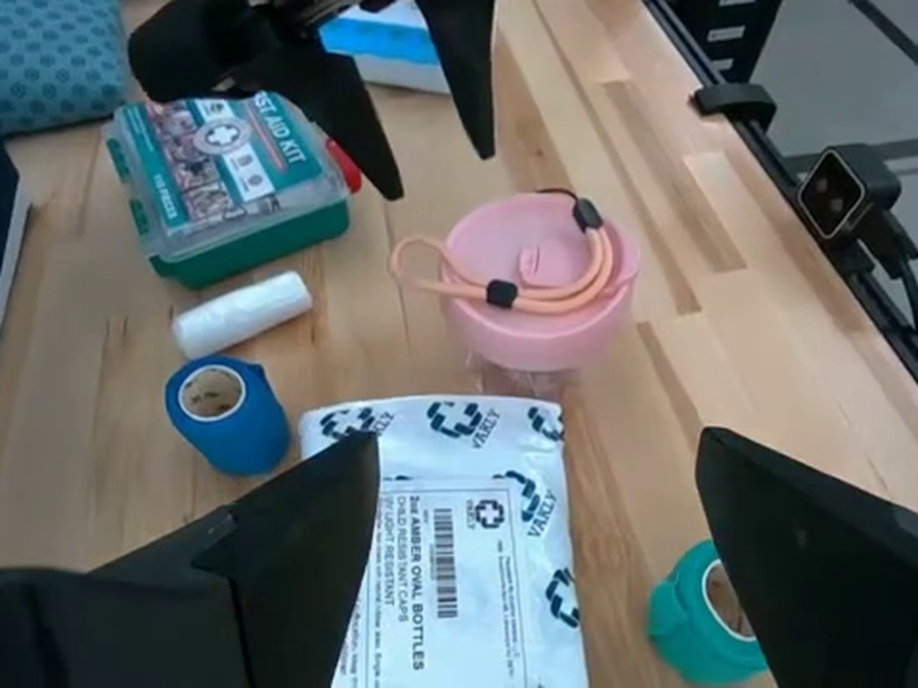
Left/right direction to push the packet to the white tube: left.
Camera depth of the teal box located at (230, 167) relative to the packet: farther.
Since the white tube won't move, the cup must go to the left in the image to meet it.
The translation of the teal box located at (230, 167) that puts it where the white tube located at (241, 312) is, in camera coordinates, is 1.9 cm to the right, 9.0 cm down and 2.9 cm back.
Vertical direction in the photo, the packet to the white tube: up.
